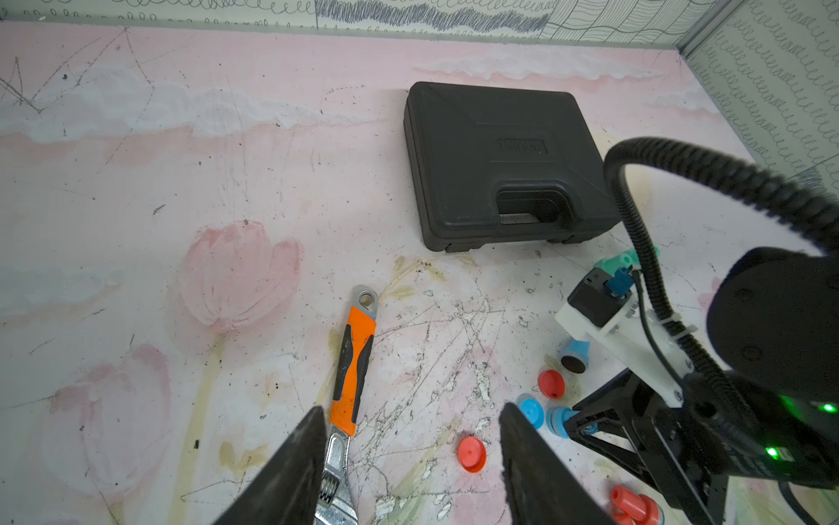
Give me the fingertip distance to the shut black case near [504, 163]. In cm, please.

approximately 28.7 centimeters

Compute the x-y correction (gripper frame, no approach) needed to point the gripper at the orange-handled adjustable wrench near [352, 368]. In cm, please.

5.5 centimeters left, 11.7 centimeters down

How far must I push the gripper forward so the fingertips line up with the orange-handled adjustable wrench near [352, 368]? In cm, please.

approximately 13.2 centimeters

